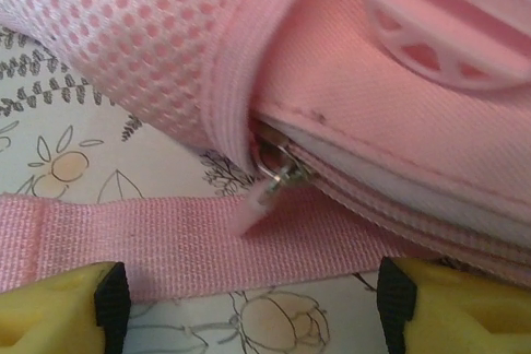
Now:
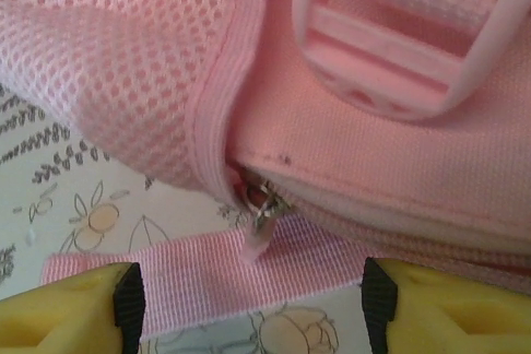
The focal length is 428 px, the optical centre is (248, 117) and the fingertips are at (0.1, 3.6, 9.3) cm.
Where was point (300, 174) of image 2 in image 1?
[334, 136]
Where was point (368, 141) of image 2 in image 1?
[422, 109]
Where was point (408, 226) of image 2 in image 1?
[453, 212]
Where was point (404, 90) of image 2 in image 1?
[486, 49]
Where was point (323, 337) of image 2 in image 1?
[313, 328]
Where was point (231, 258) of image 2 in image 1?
[214, 228]
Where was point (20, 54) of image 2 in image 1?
out of view
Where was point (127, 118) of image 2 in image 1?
[132, 38]
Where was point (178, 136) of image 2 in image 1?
[193, 69]
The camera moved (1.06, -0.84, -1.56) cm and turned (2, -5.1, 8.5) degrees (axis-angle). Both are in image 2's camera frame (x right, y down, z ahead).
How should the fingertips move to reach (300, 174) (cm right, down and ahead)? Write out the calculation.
Match in image 1: (334, 136)
Lens distortion: small
Corrected for the turn = (334, 136) rotated by (-2, 5.1, -8.5) degrees = (378, 135)
Parallax in x = 378 - 300 = 78 px
Pixels from centre = 378 - 248 = 130 px
Depth = (focal length * move right - pixels from centre * move ahead) / parallax = (428 * 1.06 - 130 * (-1.56)) / 78 = (453.68 - (-202.8)) / 78 = 656.48 / 78 = 8.4 cm
Right of the camera = (x - centre x) * depth / focal length = (300 - 248) * 8.4 / 428 = 1.0 cm
Down from the camera = (y - centre y) * depth / focal length = (174 - 117) * 8.4 / 428 = 1.1 cm
From the fingertips = (right, down, depth) - fingertips = (1.0, 1.1, 8.4) - (0.1, 3.6, 9.3) = (0.9, -2.5, -0.9) cm
Between the fingers? no
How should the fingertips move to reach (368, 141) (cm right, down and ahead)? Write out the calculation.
Match in image 1: (422, 109)
Lens distortion: small
Corrected for the turn = (422, 109) rotated by (-2, 5.1, -8.5) degrees = (466, 94)
Parallax in x = 466 - 368 = 98 px
Pixels from centre = 466 - 248 = 218 px
Depth = (focal length * move right - pixels from centre * move ahead) / parallax = (428 * 1.06 - 218 * (-1.56)) / 98 = (453.68 - (-340.08)) / 98 = 793.76 / 98 = 8.1 cm
Right of the camera = (x - centre x) * depth / focal length = (368 - 248) * 8.1 / 428 = 2.3 cm
Down from the camera = (y - centre y) * depth / focal length = (141 - 117) * 8.1 / 428 = 0.5 cm
From the fingertips = (right, down, depth) - fingertips = (2.3, 0.5, 8.1) - (0.1, 3.6, 9.3) = (2.2, -3.1, -1.2) cm
Between the fingers? no
